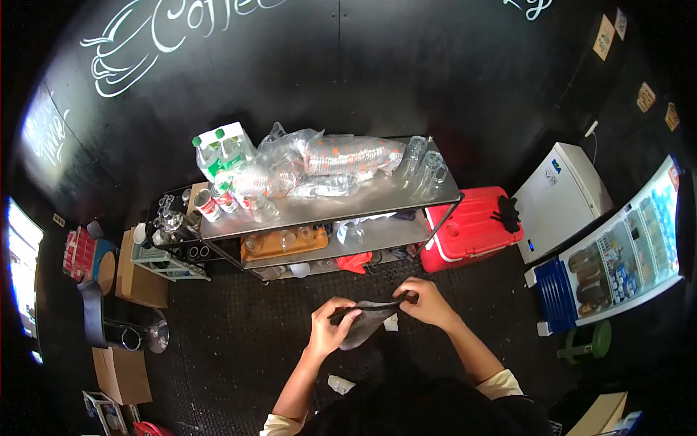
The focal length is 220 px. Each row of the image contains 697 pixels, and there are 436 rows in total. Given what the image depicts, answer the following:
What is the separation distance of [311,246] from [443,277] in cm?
90.1

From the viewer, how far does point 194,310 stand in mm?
1207

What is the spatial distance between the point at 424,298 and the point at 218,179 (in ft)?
2.114

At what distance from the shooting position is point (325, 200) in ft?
2.537

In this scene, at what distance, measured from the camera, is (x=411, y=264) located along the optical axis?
1.402 metres

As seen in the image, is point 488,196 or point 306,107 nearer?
point 306,107

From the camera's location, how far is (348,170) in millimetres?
701

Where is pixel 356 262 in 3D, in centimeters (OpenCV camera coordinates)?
(1.8, 20.2, 117.9)

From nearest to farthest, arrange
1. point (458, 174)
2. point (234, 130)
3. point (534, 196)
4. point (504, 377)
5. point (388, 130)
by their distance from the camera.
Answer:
1. point (504, 377)
2. point (234, 130)
3. point (388, 130)
4. point (458, 174)
5. point (534, 196)

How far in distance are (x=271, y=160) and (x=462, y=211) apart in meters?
1.008

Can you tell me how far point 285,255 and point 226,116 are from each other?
0.699 meters

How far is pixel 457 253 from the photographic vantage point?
1.045m

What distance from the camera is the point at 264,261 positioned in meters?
1.048

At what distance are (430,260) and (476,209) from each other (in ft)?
1.360

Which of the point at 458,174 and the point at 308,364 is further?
the point at 458,174

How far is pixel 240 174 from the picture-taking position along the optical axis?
23.01 inches

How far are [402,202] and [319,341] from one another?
572 millimetres

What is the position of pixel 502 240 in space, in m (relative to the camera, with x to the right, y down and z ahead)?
(0.861, 0.089, 1.073)

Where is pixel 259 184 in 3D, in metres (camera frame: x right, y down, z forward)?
(-0.276, -0.119, 0.609)

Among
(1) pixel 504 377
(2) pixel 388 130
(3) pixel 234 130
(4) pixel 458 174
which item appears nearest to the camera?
(1) pixel 504 377

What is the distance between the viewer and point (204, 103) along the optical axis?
586 millimetres

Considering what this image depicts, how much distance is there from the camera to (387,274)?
139.2 centimetres

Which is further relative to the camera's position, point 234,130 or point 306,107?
point 306,107
